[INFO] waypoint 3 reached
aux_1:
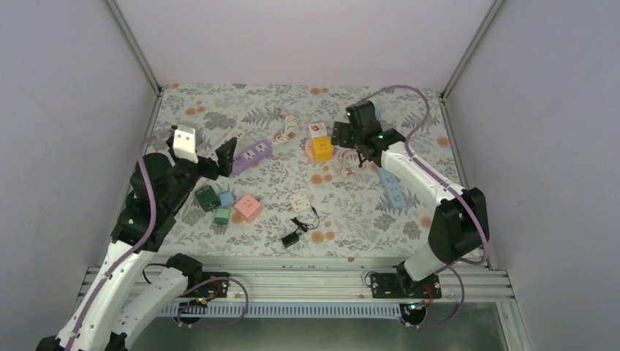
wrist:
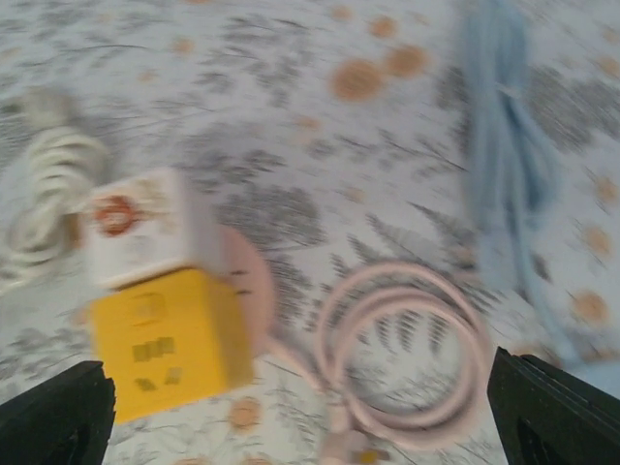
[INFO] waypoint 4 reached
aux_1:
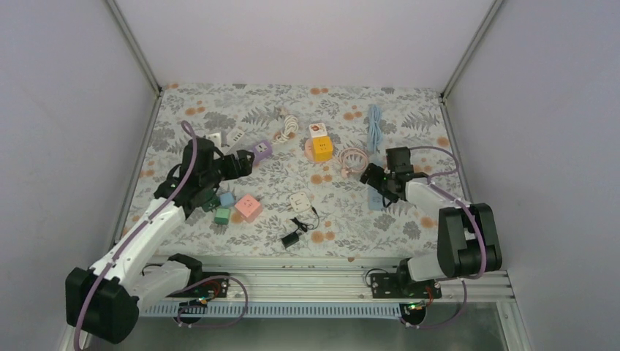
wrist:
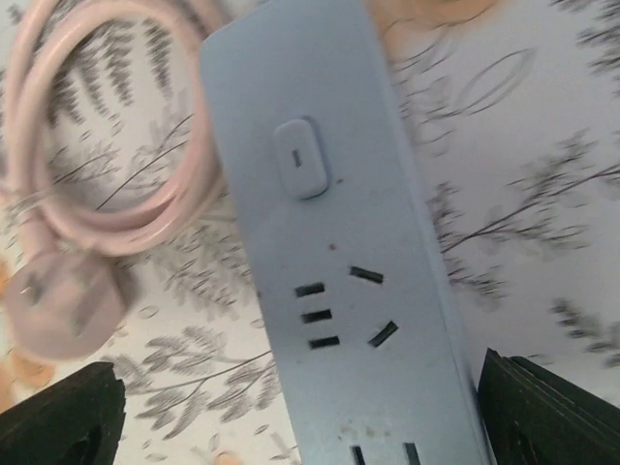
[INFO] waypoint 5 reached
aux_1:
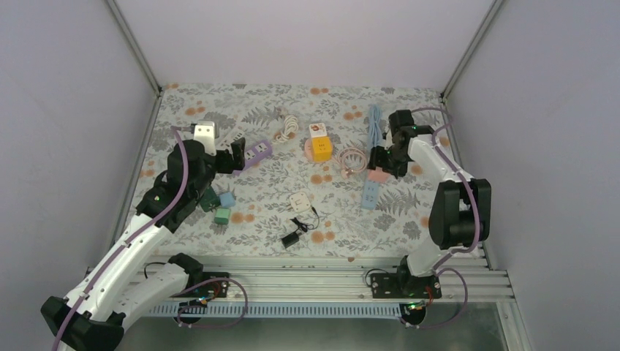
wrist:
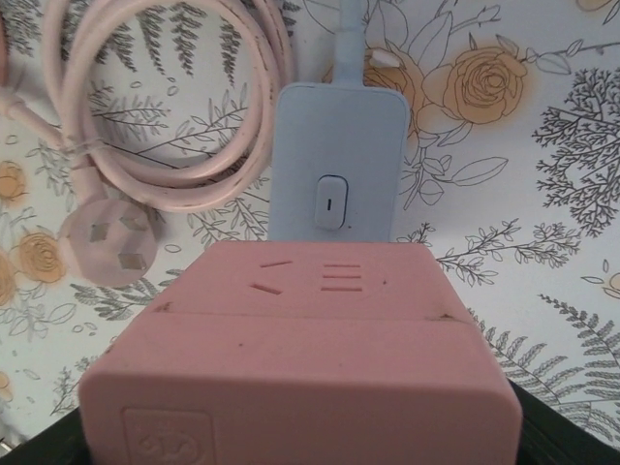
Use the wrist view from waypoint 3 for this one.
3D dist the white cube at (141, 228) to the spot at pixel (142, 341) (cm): 5.6
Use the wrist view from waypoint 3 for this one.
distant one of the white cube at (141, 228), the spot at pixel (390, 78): spot at pixel (390, 78)
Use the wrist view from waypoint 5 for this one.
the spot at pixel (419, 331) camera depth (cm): 6.4
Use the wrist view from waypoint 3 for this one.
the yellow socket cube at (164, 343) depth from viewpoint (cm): 18.8
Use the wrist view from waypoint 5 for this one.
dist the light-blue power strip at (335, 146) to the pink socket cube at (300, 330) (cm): 8.5
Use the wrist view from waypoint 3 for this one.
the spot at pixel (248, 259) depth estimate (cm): 25.8
